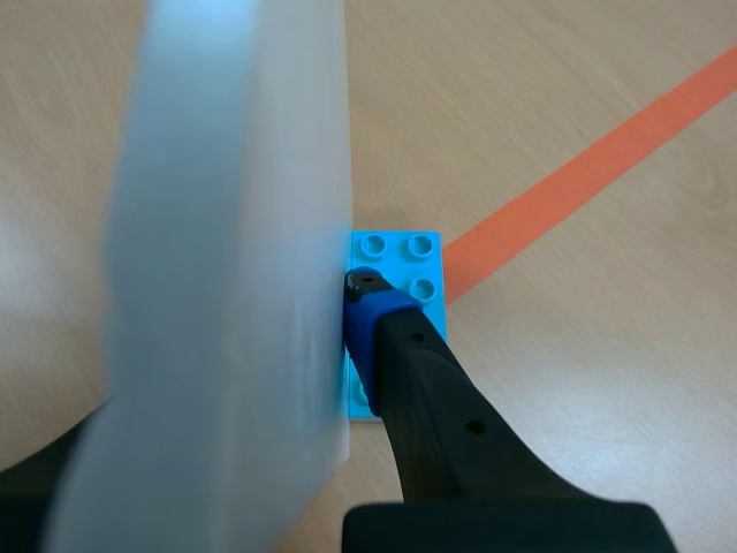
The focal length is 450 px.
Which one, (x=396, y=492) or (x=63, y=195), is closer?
(x=396, y=492)

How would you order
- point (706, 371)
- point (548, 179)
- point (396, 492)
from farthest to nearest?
point (548, 179)
point (706, 371)
point (396, 492)

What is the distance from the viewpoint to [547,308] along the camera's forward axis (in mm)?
188

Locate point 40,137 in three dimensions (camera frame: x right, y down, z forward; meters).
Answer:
(-0.150, -0.061, 0.200)

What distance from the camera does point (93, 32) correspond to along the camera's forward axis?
22.7 centimetres

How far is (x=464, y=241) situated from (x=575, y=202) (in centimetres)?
6.0

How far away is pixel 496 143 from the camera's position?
220 millimetres

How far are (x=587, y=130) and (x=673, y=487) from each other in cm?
16.6

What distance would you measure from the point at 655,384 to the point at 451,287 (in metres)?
0.091

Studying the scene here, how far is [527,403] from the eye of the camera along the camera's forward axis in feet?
0.565

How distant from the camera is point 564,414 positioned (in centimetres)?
17.2

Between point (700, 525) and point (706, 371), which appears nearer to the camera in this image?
point (700, 525)

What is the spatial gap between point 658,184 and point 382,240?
15.2cm

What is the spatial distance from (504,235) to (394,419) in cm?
12.7

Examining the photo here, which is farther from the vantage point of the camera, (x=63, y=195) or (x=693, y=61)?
(x=693, y=61)

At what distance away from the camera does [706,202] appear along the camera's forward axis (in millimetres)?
218

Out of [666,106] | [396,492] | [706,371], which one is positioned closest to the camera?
[396,492]

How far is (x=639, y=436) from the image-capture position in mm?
171

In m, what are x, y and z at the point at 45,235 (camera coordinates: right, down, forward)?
(-0.135, -0.016, 0.182)

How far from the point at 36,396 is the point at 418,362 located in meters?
0.150

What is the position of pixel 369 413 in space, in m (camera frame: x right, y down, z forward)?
(-0.002, 0.046, 0.150)

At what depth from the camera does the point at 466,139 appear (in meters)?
0.219

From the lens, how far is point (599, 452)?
0.549 ft
